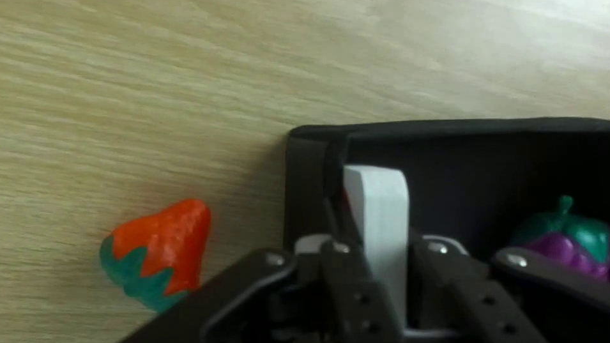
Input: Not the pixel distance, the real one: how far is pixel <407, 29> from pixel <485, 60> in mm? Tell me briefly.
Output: My estimate is 50mm.
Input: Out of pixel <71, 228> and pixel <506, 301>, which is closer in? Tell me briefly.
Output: That would be pixel <506, 301>.
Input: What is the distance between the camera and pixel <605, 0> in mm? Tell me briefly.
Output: Estimated at 279mm.
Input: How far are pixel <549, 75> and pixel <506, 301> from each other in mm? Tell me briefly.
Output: 215mm or so.
